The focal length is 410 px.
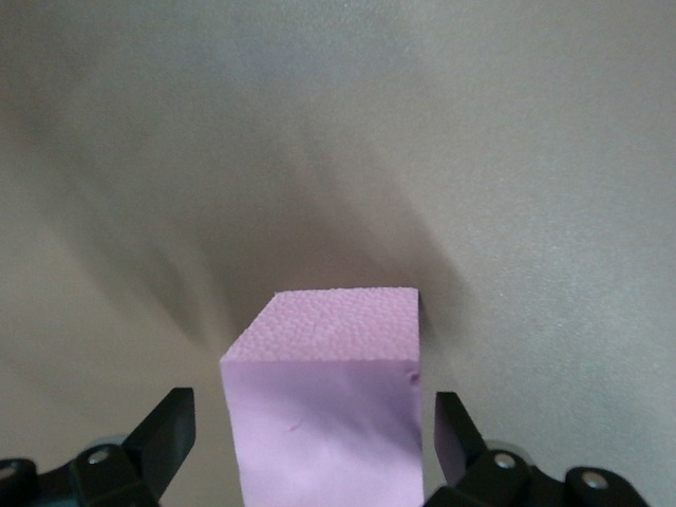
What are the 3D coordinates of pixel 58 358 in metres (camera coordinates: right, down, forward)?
(-0.145, 0.052, 0.209)

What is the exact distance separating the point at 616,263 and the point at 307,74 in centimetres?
13.7

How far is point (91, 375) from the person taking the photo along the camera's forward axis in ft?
0.683

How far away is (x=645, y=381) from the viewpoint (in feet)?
0.535

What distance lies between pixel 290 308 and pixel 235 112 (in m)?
0.081

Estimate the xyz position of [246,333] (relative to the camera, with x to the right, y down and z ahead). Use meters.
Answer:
(-0.033, 0.026, 0.141)

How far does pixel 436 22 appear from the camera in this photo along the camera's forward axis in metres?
0.144

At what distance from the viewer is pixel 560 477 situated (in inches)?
7.07

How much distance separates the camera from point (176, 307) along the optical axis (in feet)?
0.622

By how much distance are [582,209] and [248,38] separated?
14.1cm

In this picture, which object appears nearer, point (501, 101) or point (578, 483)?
point (578, 483)

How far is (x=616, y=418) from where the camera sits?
169 mm

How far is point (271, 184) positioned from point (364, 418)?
0.098 metres

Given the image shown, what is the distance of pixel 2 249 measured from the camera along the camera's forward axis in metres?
0.198

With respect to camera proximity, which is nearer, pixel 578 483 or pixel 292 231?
pixel 578 483

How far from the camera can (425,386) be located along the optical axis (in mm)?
179

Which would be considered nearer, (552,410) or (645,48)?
(645,48)
